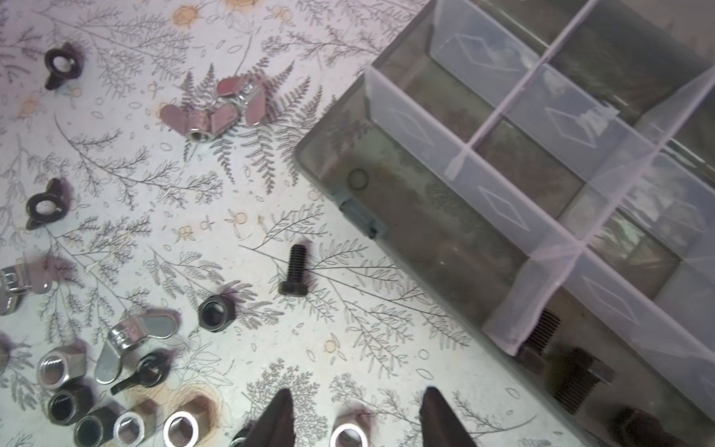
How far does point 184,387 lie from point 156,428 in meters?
0.03

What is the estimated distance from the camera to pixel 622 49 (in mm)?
201

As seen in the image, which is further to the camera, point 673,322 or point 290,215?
point 290,215

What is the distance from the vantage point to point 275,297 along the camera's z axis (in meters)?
0.22

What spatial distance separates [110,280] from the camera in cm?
22.9

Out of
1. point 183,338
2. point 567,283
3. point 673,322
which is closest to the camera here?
point 673,322

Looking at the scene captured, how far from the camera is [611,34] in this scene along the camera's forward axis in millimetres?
199

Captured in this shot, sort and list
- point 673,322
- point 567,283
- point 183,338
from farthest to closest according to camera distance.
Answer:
point 183,338 → point 567,283 → point 673,322

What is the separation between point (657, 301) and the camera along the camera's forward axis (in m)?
0.19

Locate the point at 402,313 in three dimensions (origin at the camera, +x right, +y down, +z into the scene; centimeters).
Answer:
(3.0, 5.7, 21.0)

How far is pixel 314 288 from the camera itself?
0.22 metres

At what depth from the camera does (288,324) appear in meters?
0.21

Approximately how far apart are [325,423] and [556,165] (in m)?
0.23

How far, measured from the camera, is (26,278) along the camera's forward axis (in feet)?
0.71

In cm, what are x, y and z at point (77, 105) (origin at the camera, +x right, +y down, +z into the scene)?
(-23.1, -9.1, 25.9)

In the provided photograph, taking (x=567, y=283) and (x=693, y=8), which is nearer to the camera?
(x=567, y=283)

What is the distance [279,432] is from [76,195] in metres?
0.27

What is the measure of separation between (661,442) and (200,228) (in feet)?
1.00

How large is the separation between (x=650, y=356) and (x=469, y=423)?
0.11 m

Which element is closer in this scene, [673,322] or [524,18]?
[673,322]

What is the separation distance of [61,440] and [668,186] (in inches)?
15.98

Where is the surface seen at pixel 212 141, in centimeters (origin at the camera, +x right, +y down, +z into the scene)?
(-11.2, -5.9, 24.4)

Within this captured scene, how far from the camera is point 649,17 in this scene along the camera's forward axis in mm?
237
